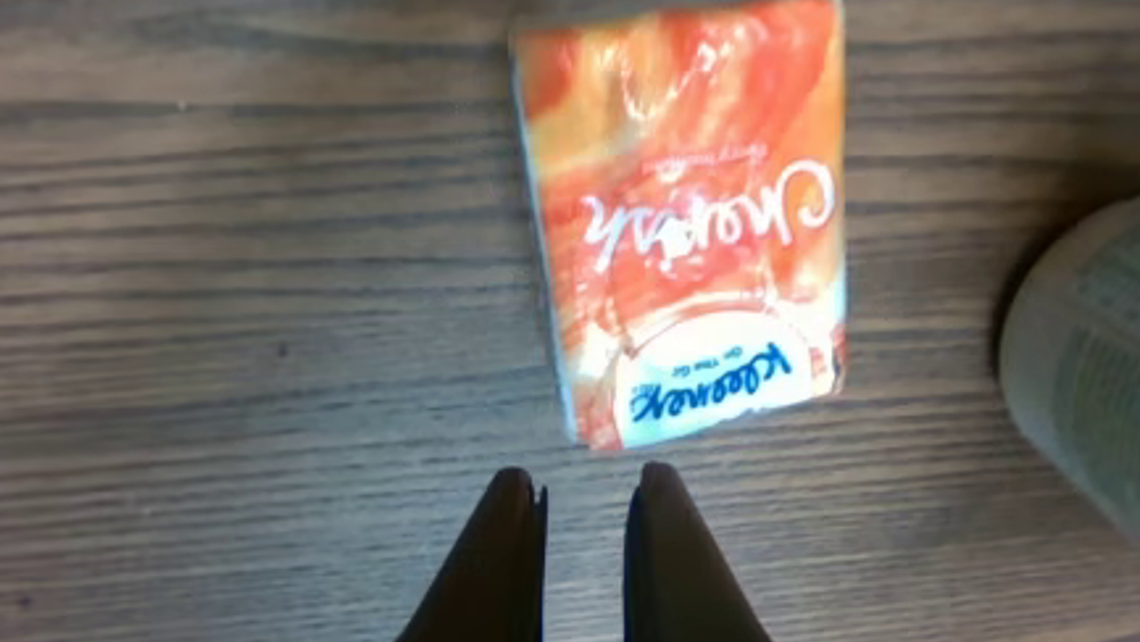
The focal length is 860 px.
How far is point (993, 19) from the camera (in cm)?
16.2
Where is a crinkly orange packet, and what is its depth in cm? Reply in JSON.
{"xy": [680, 101], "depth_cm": 13.2}
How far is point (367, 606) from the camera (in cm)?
18.8
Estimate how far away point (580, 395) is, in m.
0.148
